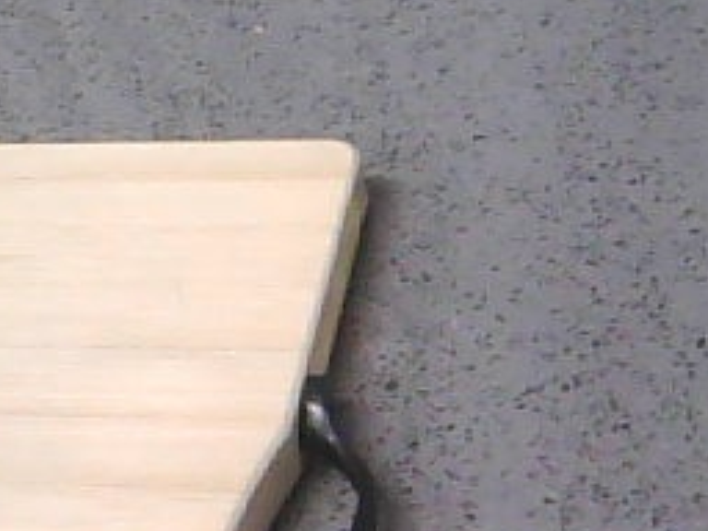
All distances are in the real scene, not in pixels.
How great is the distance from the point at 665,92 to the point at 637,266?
0.238 ft

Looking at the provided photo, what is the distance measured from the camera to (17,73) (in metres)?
0.442

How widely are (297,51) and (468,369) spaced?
149mm

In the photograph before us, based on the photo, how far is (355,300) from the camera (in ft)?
1.123

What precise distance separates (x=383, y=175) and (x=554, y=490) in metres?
0.118

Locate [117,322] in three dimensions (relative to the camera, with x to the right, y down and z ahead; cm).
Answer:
(-5.6, 1.3, 32.4)

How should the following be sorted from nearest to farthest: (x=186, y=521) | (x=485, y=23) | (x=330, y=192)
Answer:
(x=186, y=521) < (x=330, y=192) < (x=485, y=23)

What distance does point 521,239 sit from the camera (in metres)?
0.349

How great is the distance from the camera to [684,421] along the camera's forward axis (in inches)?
11.76

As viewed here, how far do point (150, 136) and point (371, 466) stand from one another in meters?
0.147

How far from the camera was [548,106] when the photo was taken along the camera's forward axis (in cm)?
38.9

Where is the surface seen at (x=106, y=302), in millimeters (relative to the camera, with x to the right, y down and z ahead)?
(-60, 9, 329)

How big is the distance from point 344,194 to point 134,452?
0.089 metres

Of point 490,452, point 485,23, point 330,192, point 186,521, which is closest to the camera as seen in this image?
point 186,521

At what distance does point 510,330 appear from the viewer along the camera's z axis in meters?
0.326

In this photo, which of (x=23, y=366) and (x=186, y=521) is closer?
(x=186, y=521)

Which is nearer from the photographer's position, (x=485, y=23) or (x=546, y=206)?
(x=546, y=206)

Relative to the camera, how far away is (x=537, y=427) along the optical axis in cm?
30.3

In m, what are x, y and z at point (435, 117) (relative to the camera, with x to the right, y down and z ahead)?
(0.024, -0.043, 0.392)

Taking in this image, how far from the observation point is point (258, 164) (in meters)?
0.359

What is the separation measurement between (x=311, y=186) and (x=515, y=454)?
9.2 cm

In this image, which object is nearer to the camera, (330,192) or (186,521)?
(186,521)

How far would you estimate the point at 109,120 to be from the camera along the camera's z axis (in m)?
0.415
